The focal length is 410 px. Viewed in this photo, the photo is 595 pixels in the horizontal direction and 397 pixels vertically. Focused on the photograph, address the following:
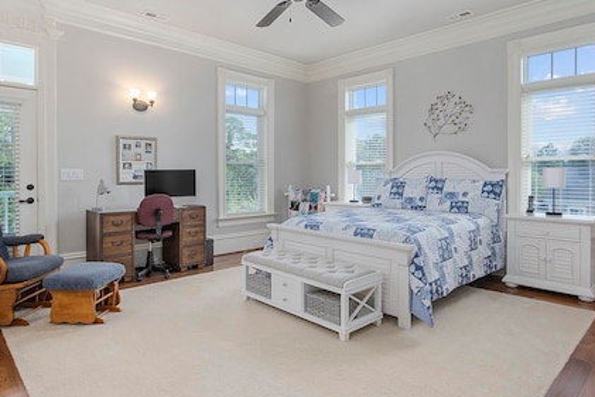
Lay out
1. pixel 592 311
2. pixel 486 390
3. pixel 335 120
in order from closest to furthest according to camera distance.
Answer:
pixel 486 390, pixel 592 311, pixel 335 120

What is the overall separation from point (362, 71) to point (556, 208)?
3.26 m

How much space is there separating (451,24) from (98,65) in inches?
169

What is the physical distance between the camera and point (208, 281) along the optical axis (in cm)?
451

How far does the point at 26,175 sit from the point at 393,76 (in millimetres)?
4687

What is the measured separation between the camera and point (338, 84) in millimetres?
6463

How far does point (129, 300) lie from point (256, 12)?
131 inches

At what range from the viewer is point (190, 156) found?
5514 millimetres

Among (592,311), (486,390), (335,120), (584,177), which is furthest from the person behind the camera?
(335,120)

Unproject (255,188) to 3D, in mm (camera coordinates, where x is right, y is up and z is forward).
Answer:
(-668, 169, 6437)

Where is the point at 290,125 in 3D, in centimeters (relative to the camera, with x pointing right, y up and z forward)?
(-12, 124, 675)

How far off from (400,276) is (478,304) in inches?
41.6

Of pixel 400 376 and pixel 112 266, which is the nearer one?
pixel 400 376

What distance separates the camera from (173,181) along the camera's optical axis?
5243mm

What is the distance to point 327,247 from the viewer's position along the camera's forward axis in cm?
375

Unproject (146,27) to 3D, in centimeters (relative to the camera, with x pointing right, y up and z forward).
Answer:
(-185, 211, 491)

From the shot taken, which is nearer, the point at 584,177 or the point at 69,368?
the point at 69,368

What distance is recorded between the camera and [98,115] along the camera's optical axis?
4.69 meters

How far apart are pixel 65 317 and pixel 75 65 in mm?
2770

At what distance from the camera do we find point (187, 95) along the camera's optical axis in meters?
5.45

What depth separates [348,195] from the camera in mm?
6437

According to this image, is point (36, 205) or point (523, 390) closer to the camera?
point (523, 390)

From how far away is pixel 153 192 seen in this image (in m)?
5.07
